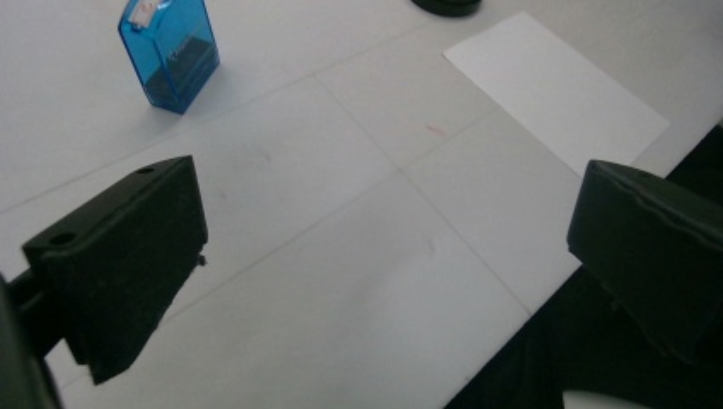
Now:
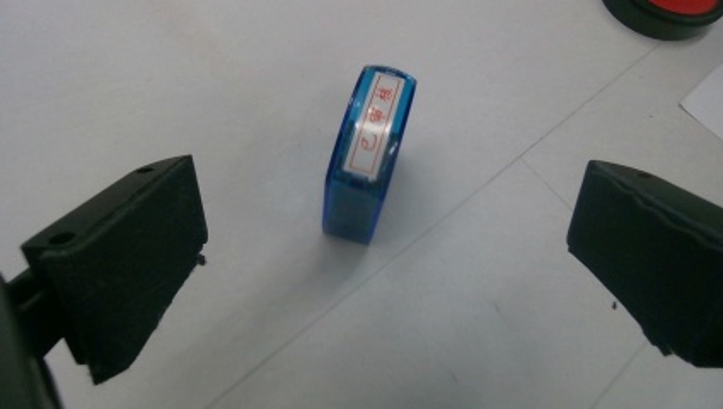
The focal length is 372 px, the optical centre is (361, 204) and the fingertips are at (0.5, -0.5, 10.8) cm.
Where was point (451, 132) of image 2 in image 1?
[264, 56]
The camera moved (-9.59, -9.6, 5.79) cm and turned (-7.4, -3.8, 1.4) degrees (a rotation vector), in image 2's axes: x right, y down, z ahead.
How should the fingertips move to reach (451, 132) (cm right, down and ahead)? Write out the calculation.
Match in image 1: (264, 56)
Lens distortion: small
With the camera's turn undone = (264, 56) rotated by (7.4, 3.8, -1.4) degrees = (280, 2)
Disparity in x = 280 - 451 = -171 px
Pixels from centre = 280 - 361 = -81 px
Depth = (focal length × move right - pixels from centre × move ahead) / disparity = (372 × (-9.59) - (-81) × 5.79) / (-171) = (-3567.48 - (-468.99)) / (-171) = -3098.49 / (-171) = 18.1 cm
Right of the camera = (x - centre x) × depth / focal length = (451 - 361) × 18.1 / 372 = 4.4 cm
Down from the camera = (y - centre y) × depth / focal length = (132 - 204) × 18.1 / 372 = -3.5 cm
Offset = (right, down, depth) - fingertips = (4.4, -3.5, 18.1) - (0.5, -0.5, 10.8) = (3.9, -3.0, 7.3) cm
Would closing now pinch that exact spot? no
